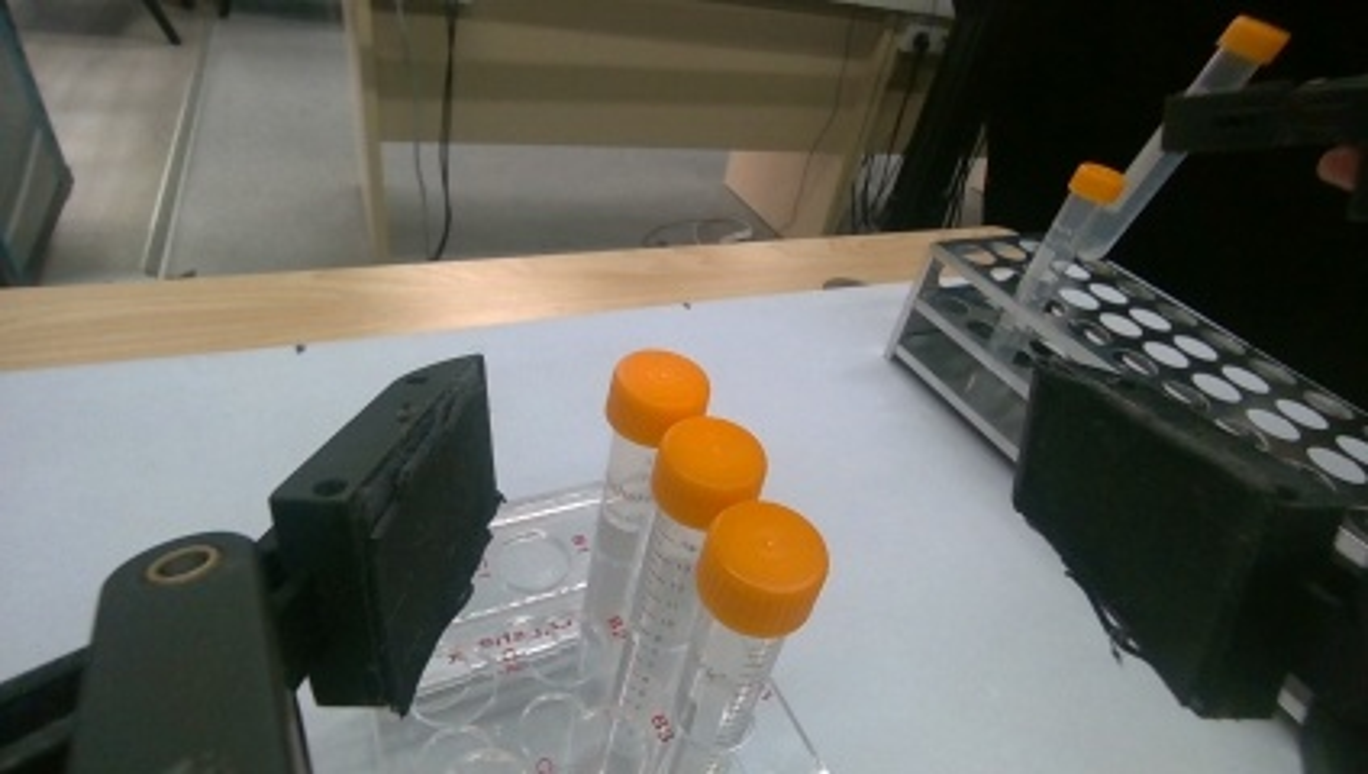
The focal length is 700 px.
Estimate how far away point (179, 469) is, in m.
0.252
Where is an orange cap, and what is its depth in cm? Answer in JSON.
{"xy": [763, 559], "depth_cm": 11.3}
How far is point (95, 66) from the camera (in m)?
2.298
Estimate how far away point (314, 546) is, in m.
0.064
